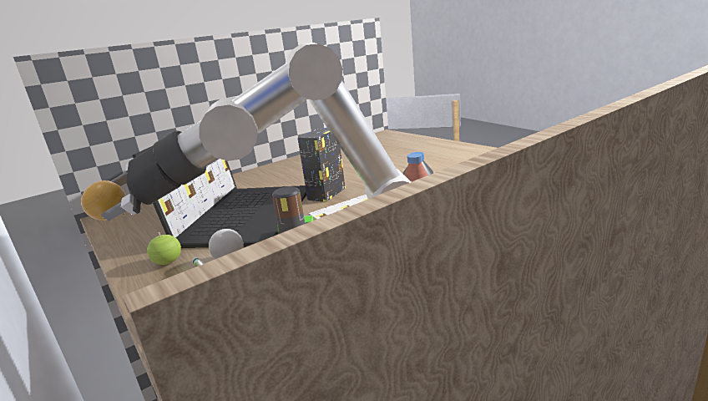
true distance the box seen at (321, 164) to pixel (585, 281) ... 68.2 centimetres
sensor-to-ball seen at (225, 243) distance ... 82.9 centimetres
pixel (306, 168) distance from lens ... 109.8 centimetres
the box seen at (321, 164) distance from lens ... 107.7 centimetres
